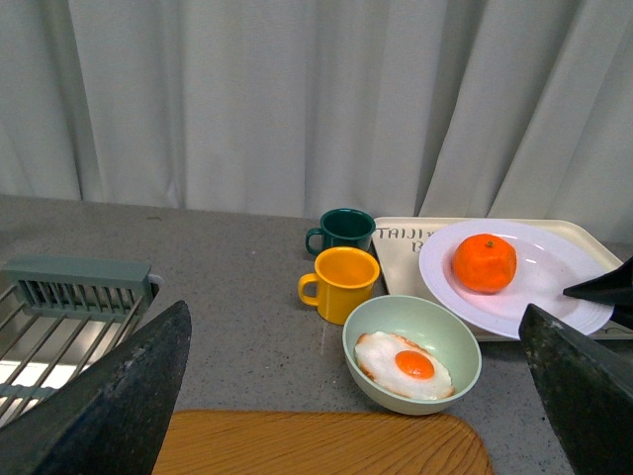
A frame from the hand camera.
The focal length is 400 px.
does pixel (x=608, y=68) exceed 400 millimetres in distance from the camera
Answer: Yep.
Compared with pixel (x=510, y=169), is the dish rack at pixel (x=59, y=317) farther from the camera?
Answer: Nope.
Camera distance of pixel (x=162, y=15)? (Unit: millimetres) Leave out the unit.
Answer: 530
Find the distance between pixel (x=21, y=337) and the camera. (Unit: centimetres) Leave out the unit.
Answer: 49.6
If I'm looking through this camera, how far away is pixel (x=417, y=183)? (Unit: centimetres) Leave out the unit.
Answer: 64.3
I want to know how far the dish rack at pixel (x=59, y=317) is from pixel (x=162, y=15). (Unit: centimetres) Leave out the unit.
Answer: 43.2
